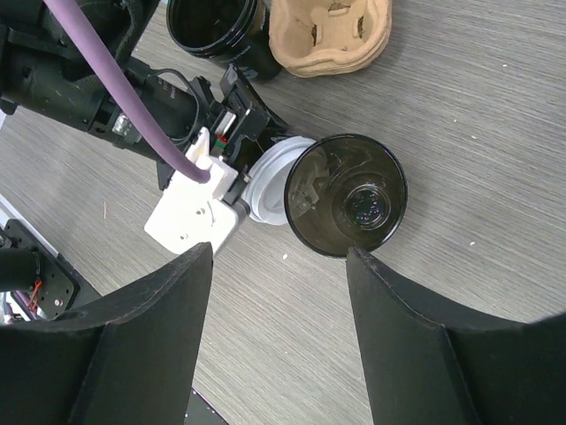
Do you know how far the fingertips are from the lidless black cup at pixel [236, 40]?
A: 0.222 metres
B: 0.893 metres
C: 0.353 metres
D: 0.562 metres
A
Along the approach direction, how far must the gripper still advance to reach the white lid at pixel [263, 190]?
A: 0.056 metres
B: 0.117 metres
B
does the gripper need to shift right to line up with the white lid at pixel [263, 190]
A: Yes
B: No
B
